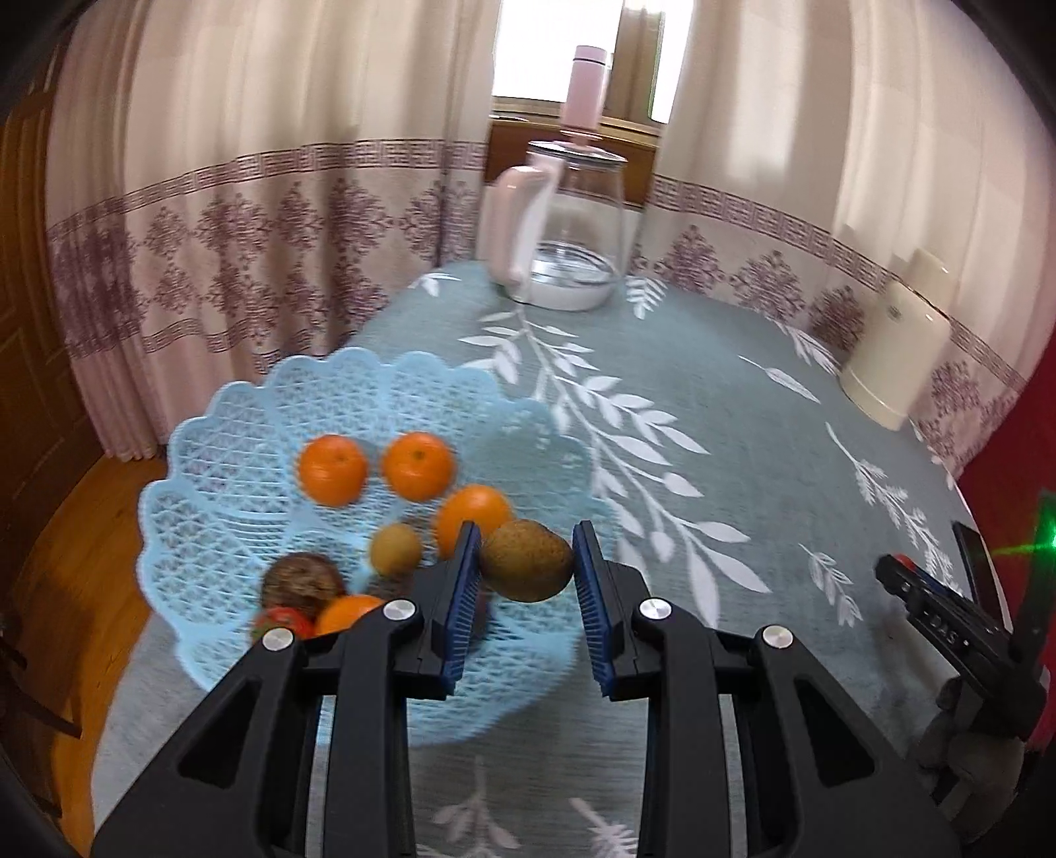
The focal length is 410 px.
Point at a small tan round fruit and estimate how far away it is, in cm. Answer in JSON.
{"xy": [526, 561], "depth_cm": 10.9}
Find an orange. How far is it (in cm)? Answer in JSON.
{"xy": [331, 466], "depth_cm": 18.9}
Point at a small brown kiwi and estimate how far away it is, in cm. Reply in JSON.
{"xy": [305, 582], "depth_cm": 14.3}
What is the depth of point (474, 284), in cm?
46.9
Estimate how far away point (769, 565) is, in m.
0.223
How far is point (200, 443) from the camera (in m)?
0.157
